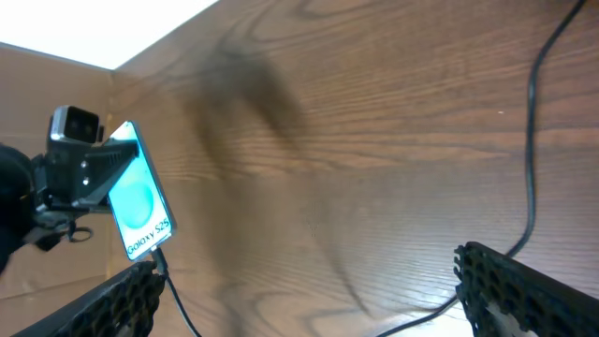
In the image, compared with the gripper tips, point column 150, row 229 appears higher.
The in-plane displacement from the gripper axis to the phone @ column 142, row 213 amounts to 16.0 centimetres to the left and 10.3 centimetres down.
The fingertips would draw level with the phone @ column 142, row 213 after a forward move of 19.1 centimetres.
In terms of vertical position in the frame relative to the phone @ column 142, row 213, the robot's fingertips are further down.
